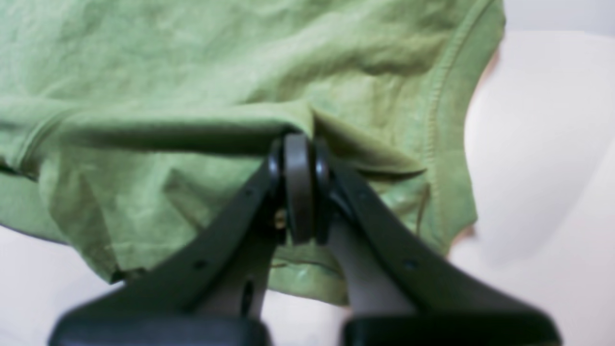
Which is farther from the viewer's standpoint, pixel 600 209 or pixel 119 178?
pixel 600 209

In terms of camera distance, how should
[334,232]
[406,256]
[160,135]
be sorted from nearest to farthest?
[406,256]
[334,232]
[160,135]

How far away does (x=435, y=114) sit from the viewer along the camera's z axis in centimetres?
16.3

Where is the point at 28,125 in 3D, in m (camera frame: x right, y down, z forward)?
(-0.139, -0.024, 0.128)

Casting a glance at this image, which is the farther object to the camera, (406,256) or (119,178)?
(119,178)

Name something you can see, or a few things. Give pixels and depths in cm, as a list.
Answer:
- t-shirt (192,58): 14.9 cm

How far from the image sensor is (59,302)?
15.9 cm

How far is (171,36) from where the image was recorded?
149mm

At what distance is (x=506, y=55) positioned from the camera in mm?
178

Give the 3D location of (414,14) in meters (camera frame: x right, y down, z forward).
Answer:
(0.065, -0.098, 0.162)

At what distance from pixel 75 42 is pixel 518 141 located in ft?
0.919

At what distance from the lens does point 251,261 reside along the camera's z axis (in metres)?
0.073

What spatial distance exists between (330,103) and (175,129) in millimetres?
83

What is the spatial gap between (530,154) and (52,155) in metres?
0.288

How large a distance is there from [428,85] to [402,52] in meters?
0.028

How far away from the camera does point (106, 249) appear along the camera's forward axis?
141 mm

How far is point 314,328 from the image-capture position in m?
0.165

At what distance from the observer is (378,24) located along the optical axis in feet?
0.516
